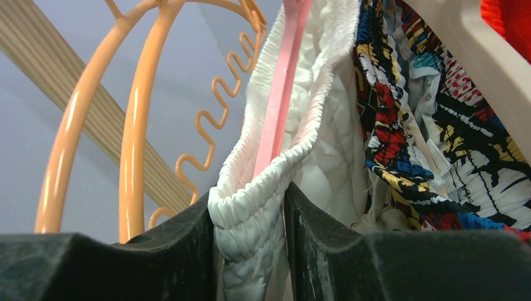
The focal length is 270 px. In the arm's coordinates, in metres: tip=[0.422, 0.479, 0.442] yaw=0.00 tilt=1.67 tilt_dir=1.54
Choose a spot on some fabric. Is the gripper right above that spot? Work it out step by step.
Fabric: pixel (481, 187)
Where the gripper would land: (257, 186)
Gap right in the image ≈ 0.127 m
Gap up in the image ≈ 0.009 m
Image right, in the arm's axes = (cos(yaw), sin(yaw)) = (cos(0.00), sin(0.00)) = (1.000, 0.000)
Image up, in the arm's axes = (-sin(yaw), cos(yaw)) = (0.000, 1.000)
Move = gap right * image right + gap up * image up = 0.127 * (1.000, 0.000) + 0.009 * (0.000, 1.000) = (0.127, 0.009) m
Target = tip + move = (0.422, 0.479) + (0.127, 0.009) = (0.549, 0.488) m
Length of the move = sqrt(0.127^2 + 0.009^2) = 0.127 m
Lined up (within 0.02 m)? 0.127 >= 0.02, so no
